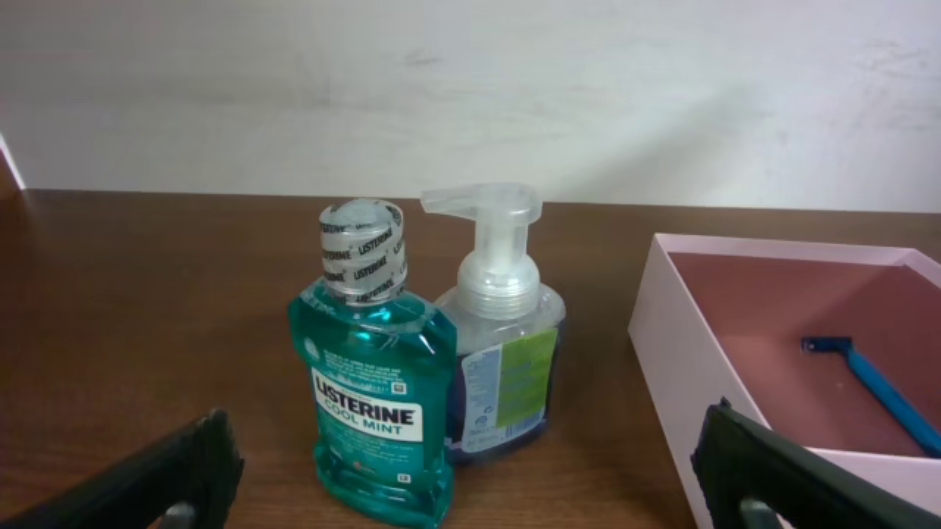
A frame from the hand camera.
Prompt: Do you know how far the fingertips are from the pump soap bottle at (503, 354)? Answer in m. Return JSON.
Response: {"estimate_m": 0.144}

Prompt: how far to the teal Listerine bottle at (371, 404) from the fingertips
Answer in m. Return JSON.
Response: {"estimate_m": 0.117}

